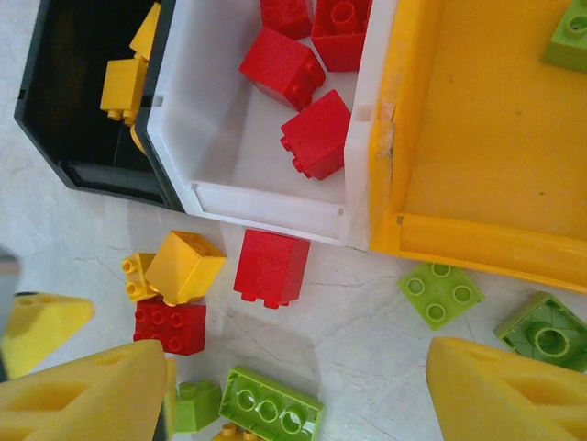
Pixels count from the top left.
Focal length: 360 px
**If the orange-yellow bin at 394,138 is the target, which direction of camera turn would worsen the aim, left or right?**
Left.

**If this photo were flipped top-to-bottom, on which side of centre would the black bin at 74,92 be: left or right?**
Left.

